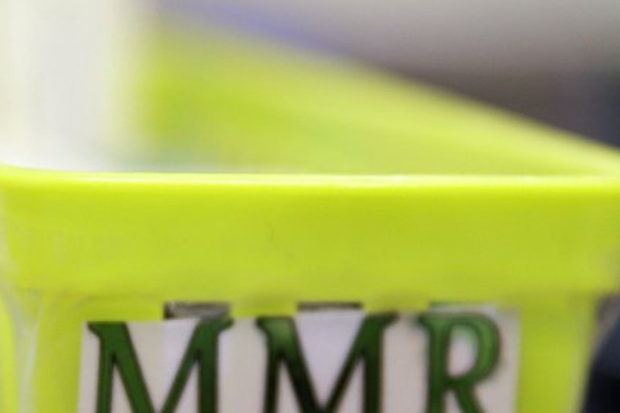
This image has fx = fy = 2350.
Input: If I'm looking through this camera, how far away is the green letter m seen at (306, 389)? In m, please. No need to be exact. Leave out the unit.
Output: 0.29
